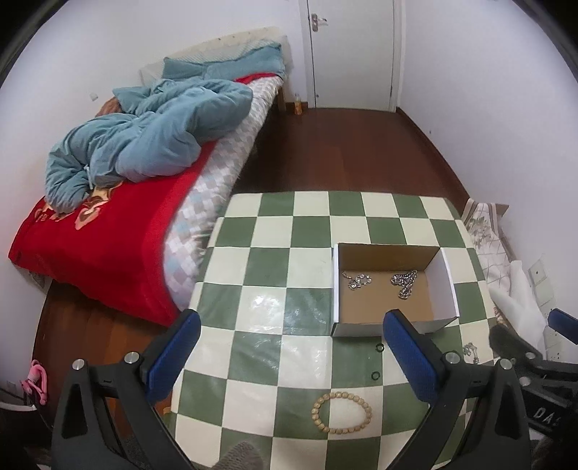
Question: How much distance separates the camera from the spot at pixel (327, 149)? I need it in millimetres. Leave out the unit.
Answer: 1433

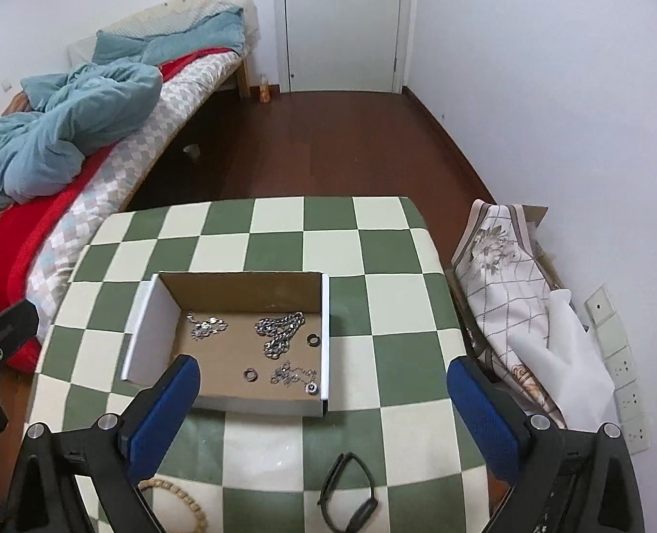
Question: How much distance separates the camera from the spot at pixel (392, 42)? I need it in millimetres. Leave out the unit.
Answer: 1687

